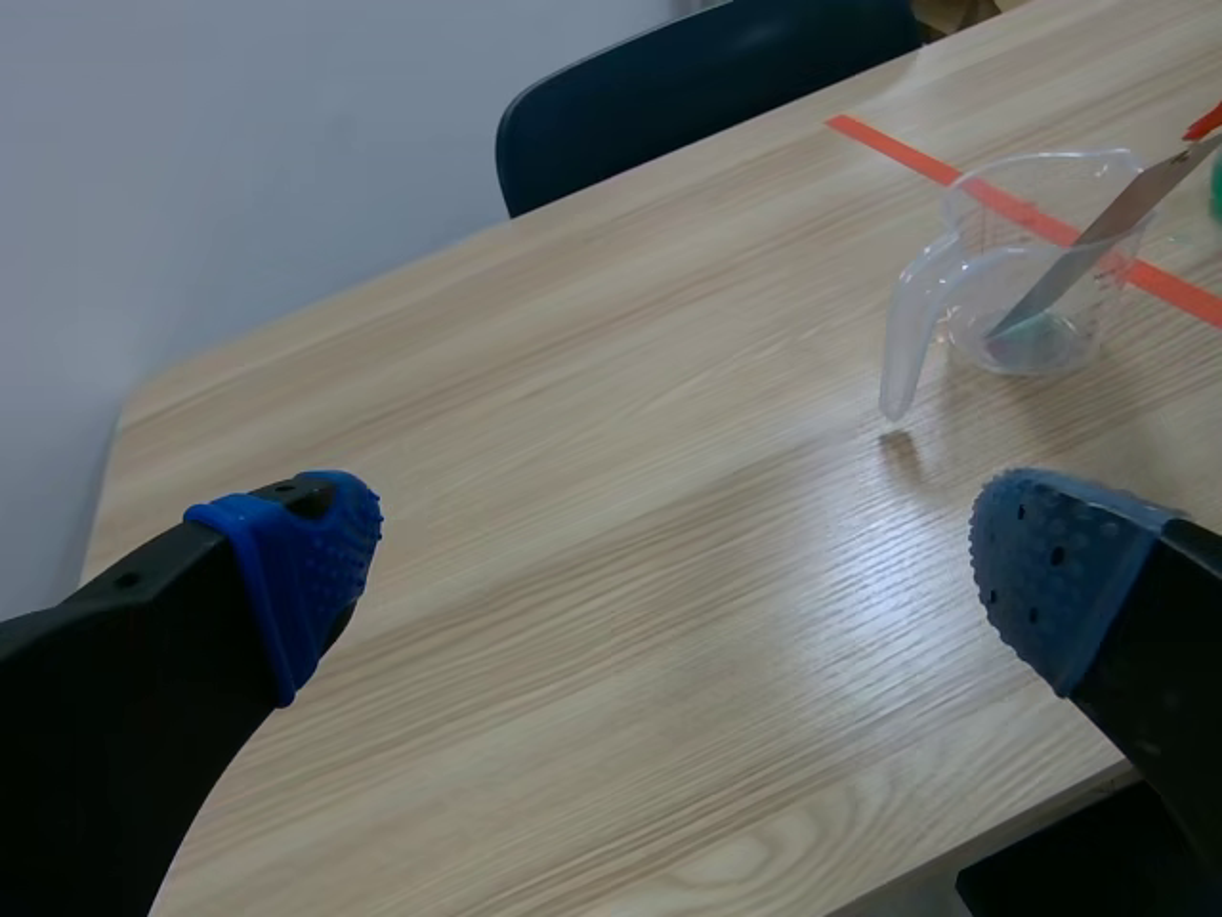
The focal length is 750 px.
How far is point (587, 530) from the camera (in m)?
0.412
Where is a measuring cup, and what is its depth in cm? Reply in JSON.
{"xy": [1016, 211], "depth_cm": 40.0}
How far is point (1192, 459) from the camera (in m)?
0.346
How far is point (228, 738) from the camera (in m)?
0.084
